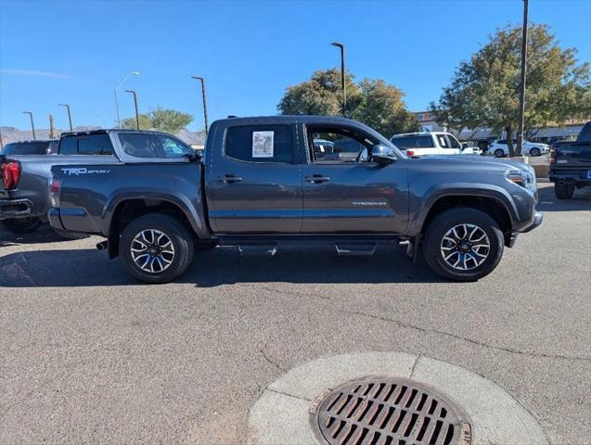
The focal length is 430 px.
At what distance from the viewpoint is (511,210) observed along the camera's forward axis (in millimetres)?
4789

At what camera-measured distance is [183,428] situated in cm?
255

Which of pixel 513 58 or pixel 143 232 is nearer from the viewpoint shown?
pixel 143 232

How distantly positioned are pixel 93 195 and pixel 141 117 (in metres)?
69.9

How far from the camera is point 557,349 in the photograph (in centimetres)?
336

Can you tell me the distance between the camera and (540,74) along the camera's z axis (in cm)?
2797

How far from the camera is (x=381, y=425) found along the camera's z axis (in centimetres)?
255

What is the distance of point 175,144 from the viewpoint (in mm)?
9688

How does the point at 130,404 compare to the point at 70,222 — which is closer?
the point at 130,404

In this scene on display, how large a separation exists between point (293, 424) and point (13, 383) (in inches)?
81.6

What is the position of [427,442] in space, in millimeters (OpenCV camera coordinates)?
(740, 1238, 2398)

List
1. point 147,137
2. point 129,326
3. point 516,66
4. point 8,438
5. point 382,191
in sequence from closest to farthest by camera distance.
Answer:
point 8,438 < point 129,326 < point 382,191 < point 147,137 < point 516,66

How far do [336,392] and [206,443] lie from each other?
0.90 meters

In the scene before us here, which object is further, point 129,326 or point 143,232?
point 143,232

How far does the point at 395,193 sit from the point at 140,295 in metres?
3.09

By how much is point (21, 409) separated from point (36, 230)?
6.96 metres

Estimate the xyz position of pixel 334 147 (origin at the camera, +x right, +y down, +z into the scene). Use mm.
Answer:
(495, -950, 5430)

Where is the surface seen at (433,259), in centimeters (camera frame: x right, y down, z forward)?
(158, 42, 489)

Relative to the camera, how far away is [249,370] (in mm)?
3158

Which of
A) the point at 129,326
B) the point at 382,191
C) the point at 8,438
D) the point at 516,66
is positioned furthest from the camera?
the point at 516,66

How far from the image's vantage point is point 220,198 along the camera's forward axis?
4926 mm

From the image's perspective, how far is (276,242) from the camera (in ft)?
16.6

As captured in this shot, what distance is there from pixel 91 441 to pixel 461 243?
158 inches
